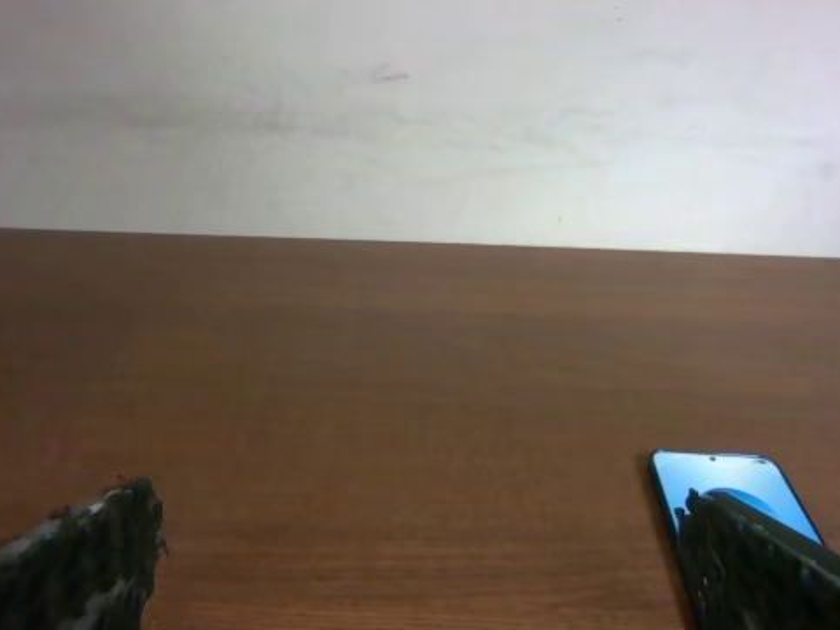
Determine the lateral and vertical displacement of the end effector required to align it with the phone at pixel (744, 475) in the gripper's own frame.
Right 18.2 centimeters, down 15.6 centimeters
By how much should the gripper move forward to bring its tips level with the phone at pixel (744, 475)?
Roughly 18.4 centimeters
